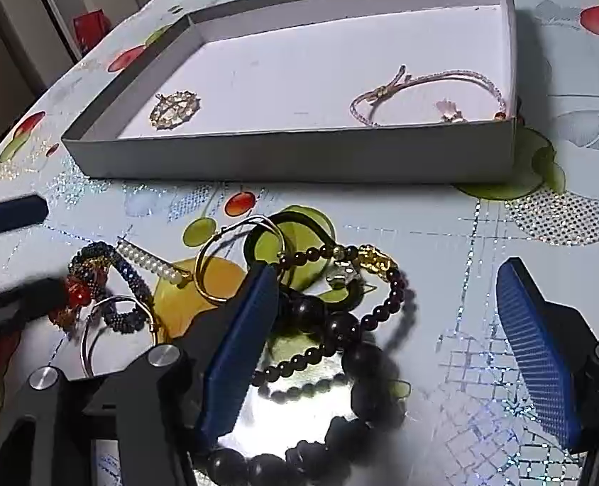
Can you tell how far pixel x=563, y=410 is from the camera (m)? 0.065 meters.
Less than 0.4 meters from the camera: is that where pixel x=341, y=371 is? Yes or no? Yes.
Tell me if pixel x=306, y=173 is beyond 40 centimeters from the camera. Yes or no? No.
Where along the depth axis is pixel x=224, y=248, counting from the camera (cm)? 21.0 centimeters.
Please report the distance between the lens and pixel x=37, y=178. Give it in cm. 34.0 centimeters.
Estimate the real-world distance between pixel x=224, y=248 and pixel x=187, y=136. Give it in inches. 2.3 inches.
